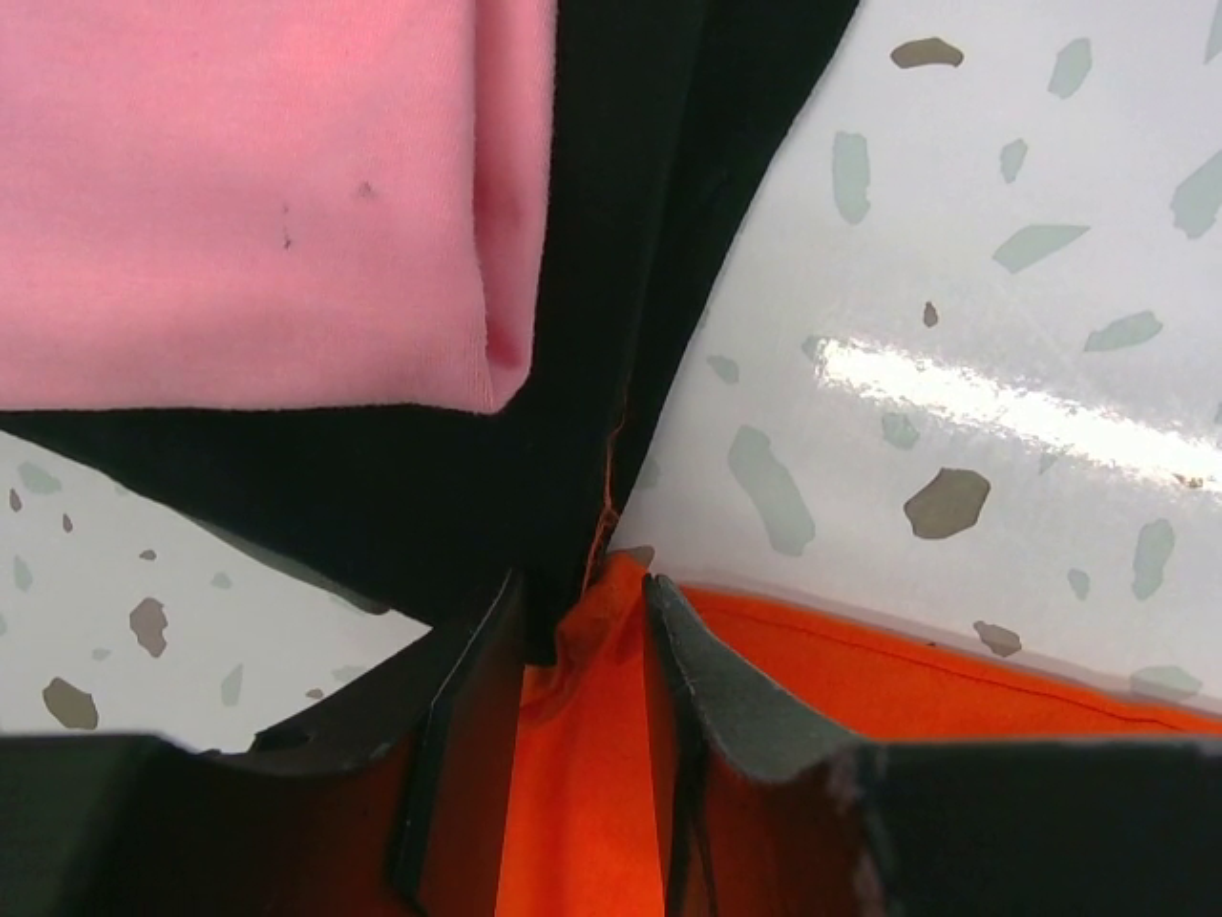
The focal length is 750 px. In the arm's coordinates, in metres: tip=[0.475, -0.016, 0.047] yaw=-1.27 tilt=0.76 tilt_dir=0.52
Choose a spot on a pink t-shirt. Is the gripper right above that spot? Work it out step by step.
Pink t-shirt: pixel (273, 201)
Spot straight below the gripper: (601, 566)
Error right in the image ≈ -0.037 m
Error up in the image ≈ 0.067 m
Image right, in the arm's axes = (cos(yaw), sin(yaw)) = (cos(-1.27), sin(-1.27)) = (0.296, -0.955)
Image up, in the arm's axes = (-sin(yaw), cos(yaw)) = (0.955, 0.296)
Move = error right × image right + error up × image up = -0.037 × (0.296, -0.955) + 0.067 × (0.955, 0.296) = (0.053, 0.055) m
Goal = tip + move = (0.475, -0.016) + (0.053, 0.055) = (0.528, 0.039) m
Distance to move = √(0.053² + 0.055²) = 0.076 m
Lined up (within 0.02 m)? 0.076 ≥ 0.02, so no
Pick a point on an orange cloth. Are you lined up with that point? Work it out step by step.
Orange cloth: pixel (579, 835)
Spot straight below the gripper: (601, 566)
Error right in the image ≈ -0.008 m
Error up in the image ≈ -0.074 m
Image right, in the arm's axes = (cos(yaw), sin(yaw)) = (cos(-1.27), sin(-1.27)) = (0.296, -0.955)
Image up, in the arm's axes = (-sin(yaw), cos(yaw)) = (0.955, 0.296)
Move = error right × image right + error up × image up = -0.008 × (0.296, -0.955) + (-0.074) × (0.955, 0.296) = (-0.073, -0.014) m
Goal = tip + move = (0.475, -0.016) + (-0.073, -0.014) = (0.402, -0.030) m
Distance to move = √((-0.073)² + (-0.014)²) = 0.074 m
Lined up (within 0.02 m)? 0.074 ≥ 0.02, so no
